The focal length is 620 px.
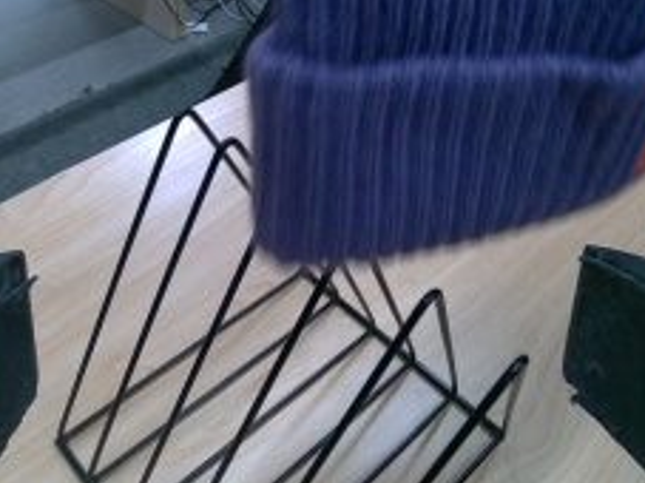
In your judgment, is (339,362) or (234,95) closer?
(339,362)

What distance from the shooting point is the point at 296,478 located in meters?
0.33

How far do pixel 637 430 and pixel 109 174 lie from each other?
1.463 feet

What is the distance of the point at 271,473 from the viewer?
0.33m

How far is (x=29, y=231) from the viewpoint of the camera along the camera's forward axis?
0.42 meters

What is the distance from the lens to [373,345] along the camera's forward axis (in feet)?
1.28

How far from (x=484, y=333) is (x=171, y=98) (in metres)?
1.28

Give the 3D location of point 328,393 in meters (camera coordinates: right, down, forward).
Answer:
(0.002, 0.089, 0.363)

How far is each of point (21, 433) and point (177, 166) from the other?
23.9 centimetres

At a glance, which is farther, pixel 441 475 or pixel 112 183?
pixel 112 183

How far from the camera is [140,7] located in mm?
1712

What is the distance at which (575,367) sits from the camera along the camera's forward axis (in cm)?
9.0

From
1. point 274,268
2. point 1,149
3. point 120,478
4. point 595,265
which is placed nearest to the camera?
point 595,265

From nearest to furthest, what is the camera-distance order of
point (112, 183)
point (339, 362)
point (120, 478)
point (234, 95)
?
point (120, 478), point (339, 362), point (112, 183), point (234, 95)

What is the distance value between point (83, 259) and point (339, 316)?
177 millimetres

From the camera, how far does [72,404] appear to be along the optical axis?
0.30 metres

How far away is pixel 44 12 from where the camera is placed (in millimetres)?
1712

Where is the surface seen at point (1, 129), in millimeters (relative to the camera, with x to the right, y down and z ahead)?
(-745, -262, 1343)

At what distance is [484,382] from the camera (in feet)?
1.26

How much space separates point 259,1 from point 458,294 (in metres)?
1.66

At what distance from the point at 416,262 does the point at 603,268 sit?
1.192 feet

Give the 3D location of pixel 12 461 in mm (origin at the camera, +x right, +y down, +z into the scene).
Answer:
(-164, 117, 307)
